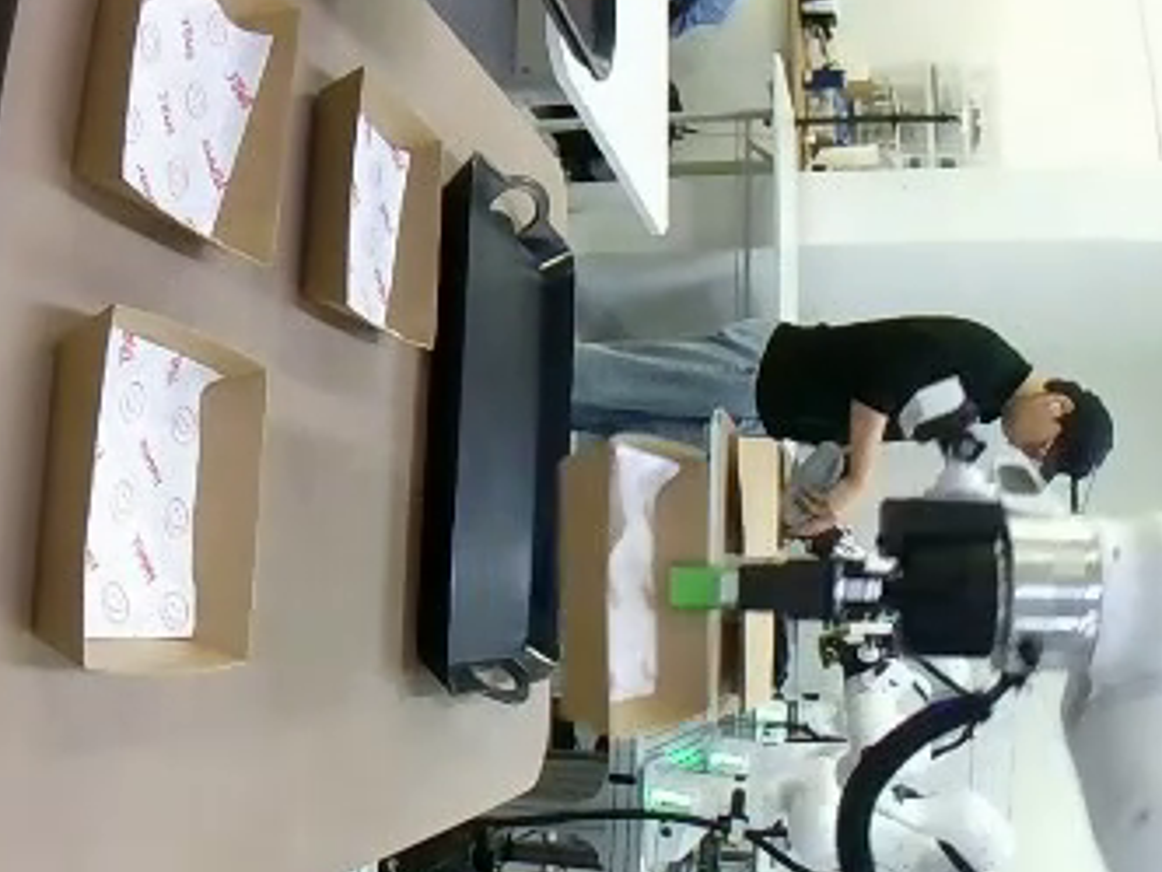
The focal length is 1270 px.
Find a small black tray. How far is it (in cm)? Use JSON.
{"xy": [491, 548], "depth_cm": 99.6}
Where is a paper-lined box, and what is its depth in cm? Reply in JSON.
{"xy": [148, 530], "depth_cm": 55.6}
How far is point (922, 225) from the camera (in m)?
4.148
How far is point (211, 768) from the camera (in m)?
0.607
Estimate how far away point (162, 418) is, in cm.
56.2
